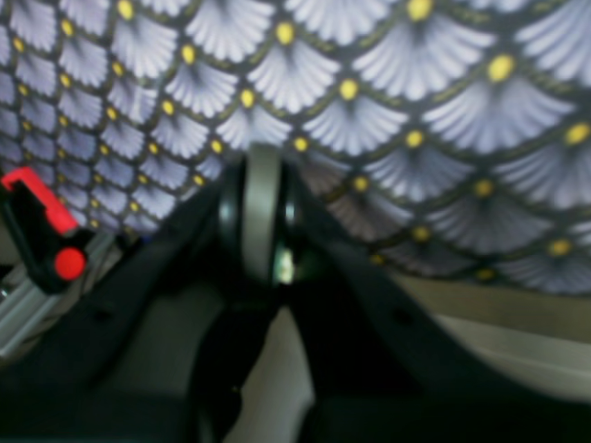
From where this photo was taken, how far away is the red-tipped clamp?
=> 27.1 cm.
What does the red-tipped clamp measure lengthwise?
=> 8.9 cm.
